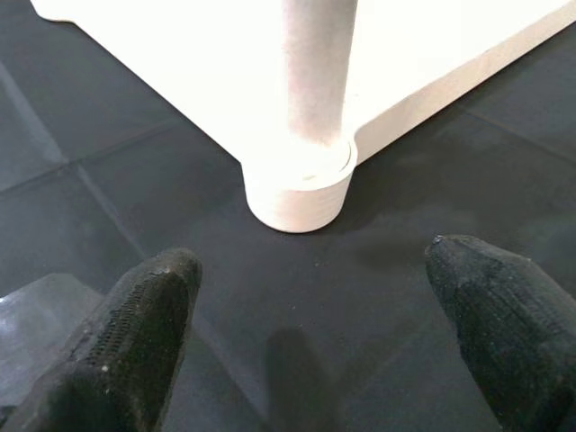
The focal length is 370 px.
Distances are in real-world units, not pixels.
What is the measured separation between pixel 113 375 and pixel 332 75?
0.11 meters

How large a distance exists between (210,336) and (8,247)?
119mm

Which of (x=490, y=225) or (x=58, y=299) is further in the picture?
(x=490, y=225)

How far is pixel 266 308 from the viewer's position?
16.5 centimetres

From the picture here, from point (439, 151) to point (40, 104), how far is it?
0.29 metres

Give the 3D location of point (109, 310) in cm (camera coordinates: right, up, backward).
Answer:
(-3.4, -1.8, -6.8)

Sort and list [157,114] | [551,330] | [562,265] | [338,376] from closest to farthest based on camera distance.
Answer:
[551,330] → [338,376] → [562,265] → [157,114]

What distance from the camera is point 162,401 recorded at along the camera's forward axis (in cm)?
7.2

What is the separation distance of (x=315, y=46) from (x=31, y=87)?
10.56 inches

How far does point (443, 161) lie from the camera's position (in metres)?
0.24

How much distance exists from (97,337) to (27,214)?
0.588 feet

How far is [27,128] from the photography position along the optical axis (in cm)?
25.5

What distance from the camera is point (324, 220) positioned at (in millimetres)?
190

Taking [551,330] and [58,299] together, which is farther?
[58,299]

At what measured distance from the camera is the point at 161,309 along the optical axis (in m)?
0.07

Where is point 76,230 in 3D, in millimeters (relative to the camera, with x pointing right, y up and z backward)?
(-114, -8, -193)

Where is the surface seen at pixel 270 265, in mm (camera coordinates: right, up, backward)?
(-10, -24, -180)

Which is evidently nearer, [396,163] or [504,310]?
[504,310]

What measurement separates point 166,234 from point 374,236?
11.0 centimetres

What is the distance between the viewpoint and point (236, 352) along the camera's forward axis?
0.498ft

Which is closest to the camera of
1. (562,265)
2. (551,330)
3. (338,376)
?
(551,330)

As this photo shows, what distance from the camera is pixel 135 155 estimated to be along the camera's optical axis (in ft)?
0.77

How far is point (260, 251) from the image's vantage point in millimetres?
185
